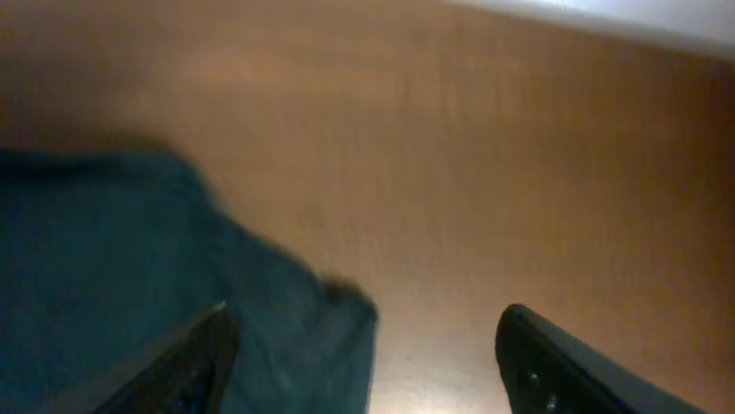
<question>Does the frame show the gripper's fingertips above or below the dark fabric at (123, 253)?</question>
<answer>below</answer>
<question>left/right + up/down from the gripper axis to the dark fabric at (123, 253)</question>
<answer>left: 19.4 centimeters; down: 8.7 centimeters</answer>
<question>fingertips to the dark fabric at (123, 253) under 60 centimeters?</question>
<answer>yes</answer>
